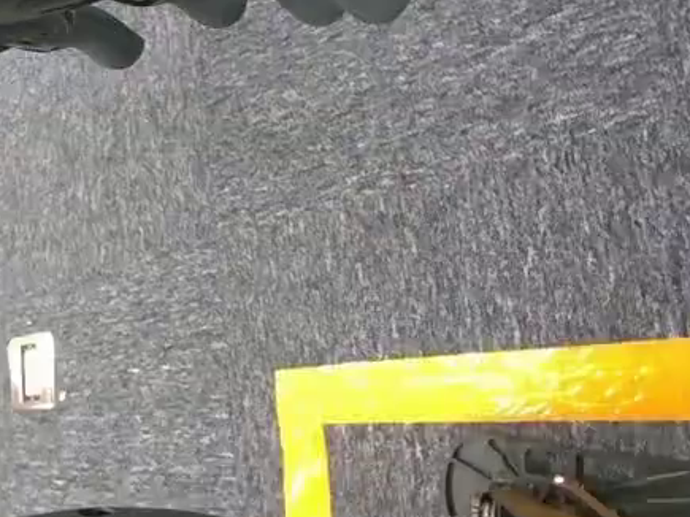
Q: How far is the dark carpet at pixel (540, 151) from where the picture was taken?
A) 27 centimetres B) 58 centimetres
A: A
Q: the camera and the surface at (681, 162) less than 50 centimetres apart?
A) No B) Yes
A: B
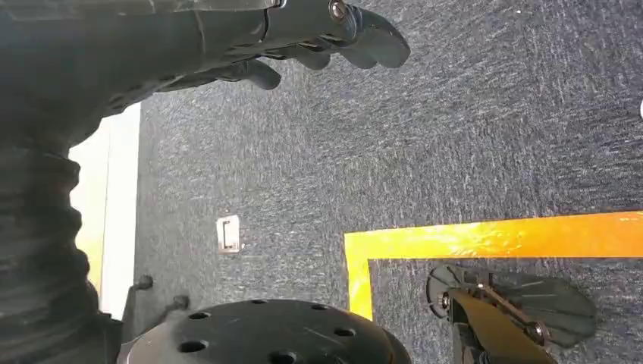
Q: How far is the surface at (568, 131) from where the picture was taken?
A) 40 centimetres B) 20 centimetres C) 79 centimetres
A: B
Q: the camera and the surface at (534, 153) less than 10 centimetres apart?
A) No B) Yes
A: A
